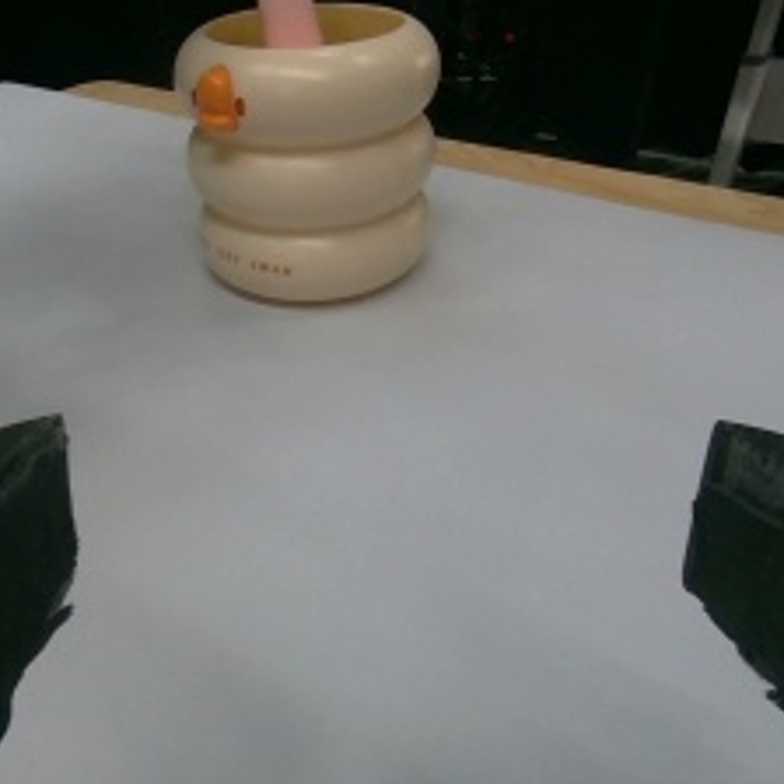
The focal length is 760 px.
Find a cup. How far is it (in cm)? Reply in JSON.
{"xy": [313, 134], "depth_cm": 27.2}
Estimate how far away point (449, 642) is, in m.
0.187
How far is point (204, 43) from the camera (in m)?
0.280
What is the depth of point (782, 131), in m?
1.456
